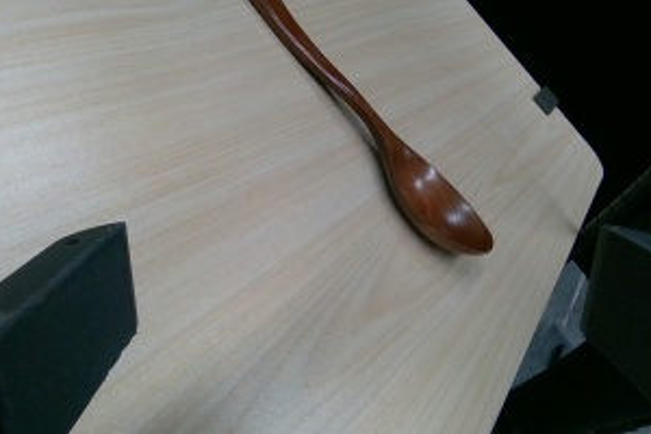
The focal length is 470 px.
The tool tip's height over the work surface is 59 mm.
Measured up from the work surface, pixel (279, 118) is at 0 mm.
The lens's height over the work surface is 135 mm.
